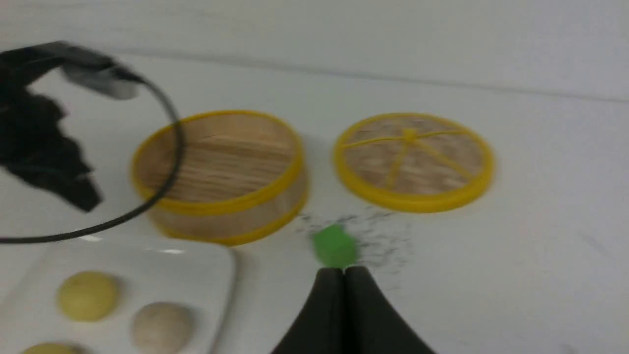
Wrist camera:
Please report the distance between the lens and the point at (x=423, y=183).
0.568 m
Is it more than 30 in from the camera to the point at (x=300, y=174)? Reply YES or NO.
NO
